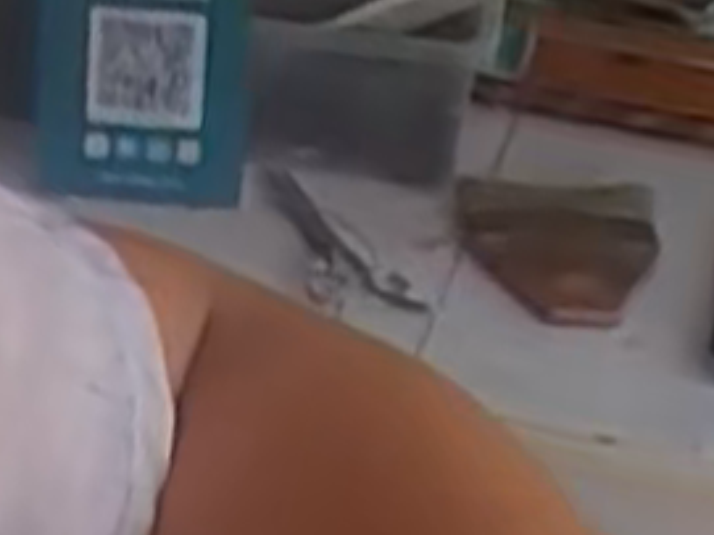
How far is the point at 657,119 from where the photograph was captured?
49.02 inches

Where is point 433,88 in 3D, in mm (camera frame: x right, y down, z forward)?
(43, -100, 1117)

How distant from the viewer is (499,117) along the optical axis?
1.272 m

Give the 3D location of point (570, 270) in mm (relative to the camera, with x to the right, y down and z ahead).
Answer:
(115, 2, 1072)

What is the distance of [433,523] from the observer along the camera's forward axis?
0.300 m

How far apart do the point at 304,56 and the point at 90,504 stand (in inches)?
33.01

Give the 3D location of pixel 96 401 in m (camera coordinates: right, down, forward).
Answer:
(-0.040, 0.020, 0.299)

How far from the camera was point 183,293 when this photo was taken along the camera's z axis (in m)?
0.339

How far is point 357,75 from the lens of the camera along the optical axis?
112.3 cm

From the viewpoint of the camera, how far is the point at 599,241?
3.604ft

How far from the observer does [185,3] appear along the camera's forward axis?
1097 mm

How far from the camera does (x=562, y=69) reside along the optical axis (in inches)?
48.75

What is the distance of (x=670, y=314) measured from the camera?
1073mm
